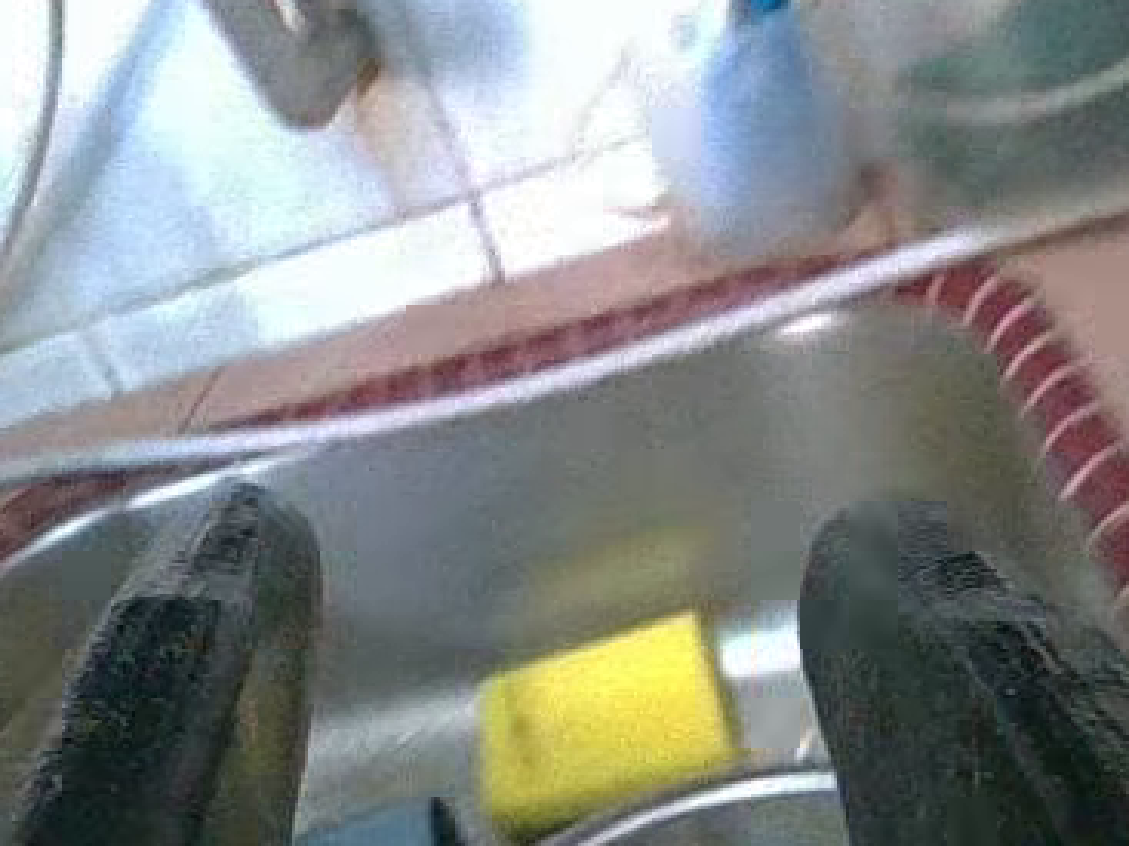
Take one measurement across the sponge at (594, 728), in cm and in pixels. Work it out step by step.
Real span ≈ 9.2 cm
Endpoints: (485, 764), (719, 688)
Span in pixels = √((719 − 485)² + (764 − 688)²) = 246 px
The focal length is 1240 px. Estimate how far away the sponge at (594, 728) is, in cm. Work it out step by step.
Depth = focal length × real span / span in pixels = 1240 × 9.2 / 246 = 46.4 cm
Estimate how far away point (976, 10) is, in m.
0.340
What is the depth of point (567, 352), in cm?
44.0
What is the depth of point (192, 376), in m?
0.557
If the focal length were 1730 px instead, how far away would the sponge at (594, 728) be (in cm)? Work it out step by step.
Depth = focal length × real span / span in pixels = 1730 × 9.2 / 246 = 64.7 cm
